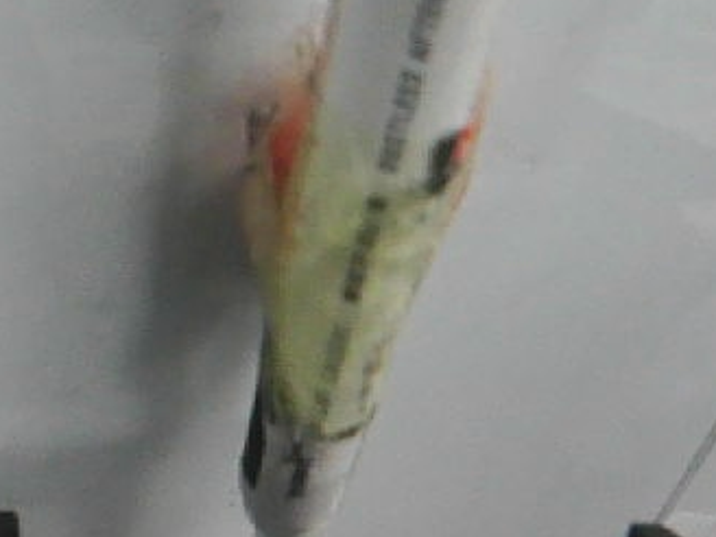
Input: Depth reading at the spot at pixel (627, 153), in cm? Roughly is fine. Format: JSON
Output: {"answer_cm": 16}
Input: The spot at pixel (376, 197) — depth, in cm? Roughly is fine. Format: JSON
Output: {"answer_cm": 10}
Input: Could you estimate how far the spot at pixel (616, 55) is from the camera, in cm? Roughly is fine. Format: JSON
Output: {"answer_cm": 14}
Input: Camera distance of the spot at pixel (68, 487), in cm? Roughly is fine. Format: JSON
Output: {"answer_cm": 15}
Input: depth from camera for the spot at pixel (509, 324)
(in cm) Roughly is fine. Format: JSON
Output: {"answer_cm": 18}
Input: What's the range from the camera to the spot at pixel (662, 455), in cm? Roughly is fine. Format: JSON
Output: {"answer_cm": 24}
Input: I'm checking: the spot at pixel (245, 123) further than 30 centimeters from the camera? Format: JSON
Output: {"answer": false}
Input: The spot at pixel (627, 153) and the spot at pixel (245, 123): distance, in cm? Roughly is fine. Format: JSON
Output: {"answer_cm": 6}
